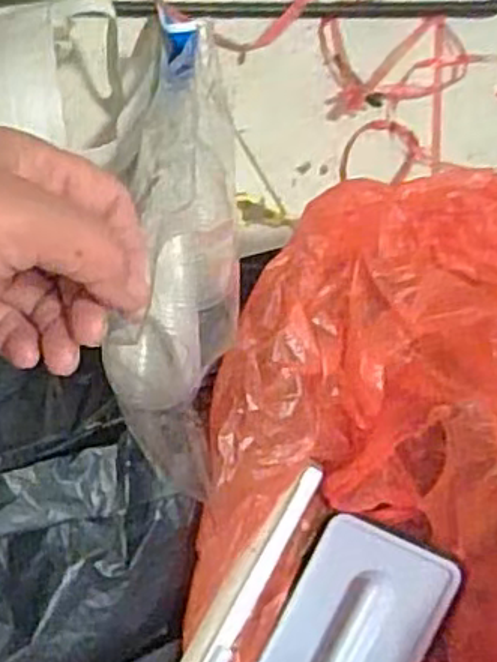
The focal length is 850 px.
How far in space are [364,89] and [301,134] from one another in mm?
58

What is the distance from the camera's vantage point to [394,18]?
697mm

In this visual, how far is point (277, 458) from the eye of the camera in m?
0.436

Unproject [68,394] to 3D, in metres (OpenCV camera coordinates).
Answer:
(-0.091, 0.032, 0.420)

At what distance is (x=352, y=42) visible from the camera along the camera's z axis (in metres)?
0.686

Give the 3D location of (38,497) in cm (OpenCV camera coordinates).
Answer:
(-10.6, 8.4, 41.1)

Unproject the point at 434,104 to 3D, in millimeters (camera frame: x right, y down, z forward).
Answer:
(134, -165, 686)

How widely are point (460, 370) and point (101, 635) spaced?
230 millimetres

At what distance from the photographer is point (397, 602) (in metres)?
0.493

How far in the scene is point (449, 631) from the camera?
1.572 feet

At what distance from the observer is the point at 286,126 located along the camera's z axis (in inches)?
25.93

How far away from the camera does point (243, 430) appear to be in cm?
42.7

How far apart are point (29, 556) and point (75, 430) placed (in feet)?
0.227

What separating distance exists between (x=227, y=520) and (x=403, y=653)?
13.8 centimetres

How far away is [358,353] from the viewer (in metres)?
0.447

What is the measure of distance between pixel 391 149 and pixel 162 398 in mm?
367

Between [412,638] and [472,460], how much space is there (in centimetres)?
12.0

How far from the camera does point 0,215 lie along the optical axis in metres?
0.238
